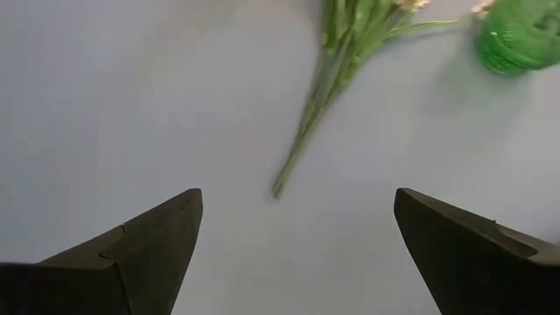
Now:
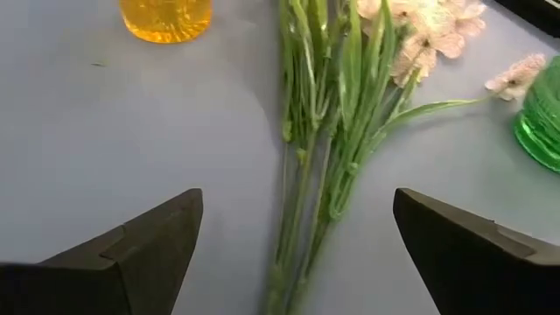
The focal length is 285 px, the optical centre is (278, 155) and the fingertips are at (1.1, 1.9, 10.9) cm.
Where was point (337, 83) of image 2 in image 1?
[357, 9]
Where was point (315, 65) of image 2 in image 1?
out of view
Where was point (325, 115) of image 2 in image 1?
[346, 30]
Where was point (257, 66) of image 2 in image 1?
out of view
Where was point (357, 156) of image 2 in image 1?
[361, 53]
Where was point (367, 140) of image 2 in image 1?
[369, 43]
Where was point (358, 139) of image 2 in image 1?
[363, 42]
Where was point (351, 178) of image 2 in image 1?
[353, 65]
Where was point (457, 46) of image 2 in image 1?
out of view
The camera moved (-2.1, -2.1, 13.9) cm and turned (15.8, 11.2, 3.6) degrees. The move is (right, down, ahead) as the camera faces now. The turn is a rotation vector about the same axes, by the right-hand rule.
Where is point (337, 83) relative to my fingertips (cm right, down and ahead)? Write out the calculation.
Same point in image 1: (357, 9)
Lens distortion: small
Without the rotation = (357, 9) rotated by (-15.8, -11.2, -3.6) degrees = (289, 98)
Shift in x = 289 - 337 = -48 px
Pixels from centre = 289 - 278 = 11 px
Depth = (focal length * move right - pixels from centre * move ahead) / shift = (285 * (-2.1) - 11 * 13.9) / (-48) = (-598.5 - 152.9) / (-48) = -751.4 / (-48) = 15.7 cm
Right of the camera = (x - centre x) * depth / focal length = (337 - 278) * 15.7 / 285 = 3.3 cm
Down from the camera = (y - centre y) * depth / focal length = (83 - 155) * 15.7 / 285 = -4.0 cm
From the fingertips = (right, down, depth) - fingertips = (3.3, -4.0, 15.7) - (1.1, 1.9, 10.9) = (2.2, -5.9, 4.8) cm
Is that point where the fingertips would close? no
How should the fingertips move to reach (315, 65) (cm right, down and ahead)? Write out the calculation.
Same point in image 1: out of view, so can't triangulate
Depth ≈ 16.6 cm
Right of the camera = (x - centre x) * depth / focal length = (315 - 278) * 16.6 / 285 = 2.2 cm
Down from the camera = (y - centre y) * depth / focal length = (65 - 155) * 16.6 / 285 = -5.2 cm
From the fingertips = (right, down, depth) - fingertips = (2.2, -5.2, 16.6) - (1.1, 1.9, 10.9) = (1.1, -7.1, 5.7) cm
Is that point where the fingertips would close? no
